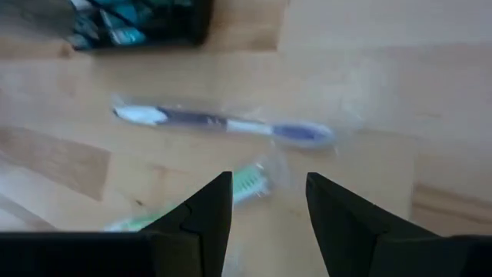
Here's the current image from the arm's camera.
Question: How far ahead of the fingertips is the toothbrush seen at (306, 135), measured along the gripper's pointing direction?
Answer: 0.036 meters

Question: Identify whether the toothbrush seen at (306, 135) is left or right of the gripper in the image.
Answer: right

